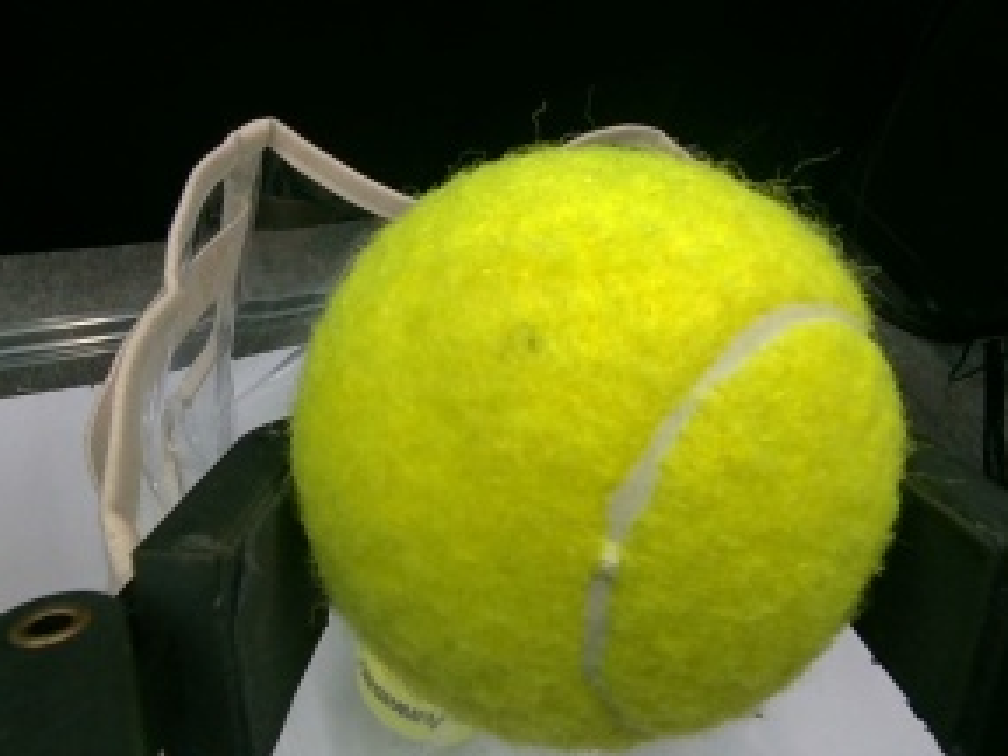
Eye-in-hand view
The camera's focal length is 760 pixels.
### In this image, is the yellow tennis ball narrower than 30 mm?
Nope.

### Find the depth of the yellow tennis ball. A rough figure will do.
49 mm from the camera.

